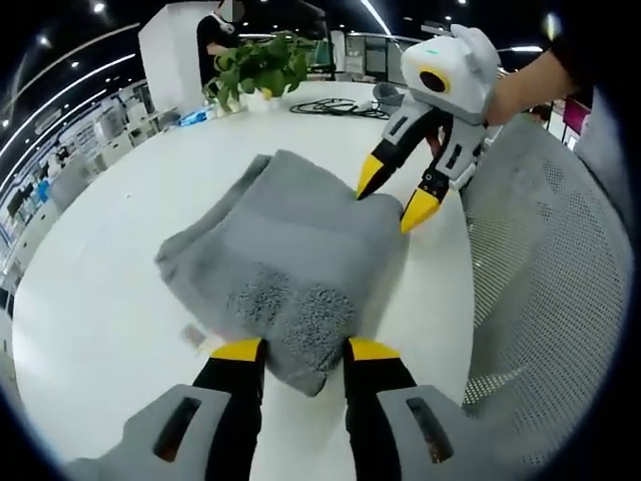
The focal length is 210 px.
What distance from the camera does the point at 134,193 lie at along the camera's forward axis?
328 mm

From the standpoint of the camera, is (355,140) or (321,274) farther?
(355,140)

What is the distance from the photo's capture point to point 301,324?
0.361ft

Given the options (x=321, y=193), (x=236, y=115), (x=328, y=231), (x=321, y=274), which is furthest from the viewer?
(x=236, y=115)

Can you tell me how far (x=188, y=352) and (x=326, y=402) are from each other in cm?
11.2

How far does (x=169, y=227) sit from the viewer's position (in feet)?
0.78

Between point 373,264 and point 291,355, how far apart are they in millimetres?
88

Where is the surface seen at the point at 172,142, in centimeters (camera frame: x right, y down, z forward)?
(-46.4, -33.5, 53.3)

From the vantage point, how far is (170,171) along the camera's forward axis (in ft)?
1.19

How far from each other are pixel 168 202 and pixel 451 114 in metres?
0.39

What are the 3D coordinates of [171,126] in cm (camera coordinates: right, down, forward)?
(-65.4, -54.3, 71.3)

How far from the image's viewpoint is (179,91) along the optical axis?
1.94m

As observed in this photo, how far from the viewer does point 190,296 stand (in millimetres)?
137

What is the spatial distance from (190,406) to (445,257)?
0.23 meters

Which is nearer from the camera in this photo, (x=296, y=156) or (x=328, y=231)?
(x=328, y=231)

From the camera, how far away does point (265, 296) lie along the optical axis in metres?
0.12

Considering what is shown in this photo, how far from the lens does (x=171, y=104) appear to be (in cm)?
212.4

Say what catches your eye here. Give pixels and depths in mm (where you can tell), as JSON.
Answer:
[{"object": "person", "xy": [212, 29]}, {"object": "potted plant", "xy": [254, 70], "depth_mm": 466}, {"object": "table", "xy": [100, 301]}, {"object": "mesh chair", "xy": [542, 301]}, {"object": "folded towel", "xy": [285, 257], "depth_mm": 150}]
